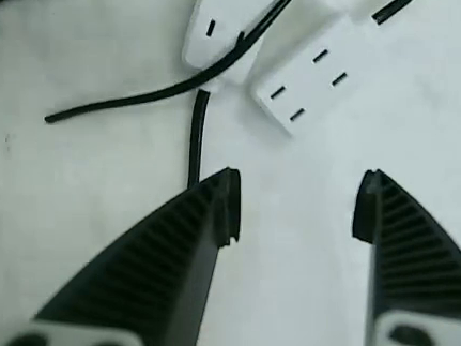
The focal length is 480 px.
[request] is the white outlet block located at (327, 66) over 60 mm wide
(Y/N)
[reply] N
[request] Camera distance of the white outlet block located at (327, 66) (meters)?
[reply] roughly 0.20 m
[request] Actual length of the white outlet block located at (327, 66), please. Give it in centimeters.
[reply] roughly 6 cm
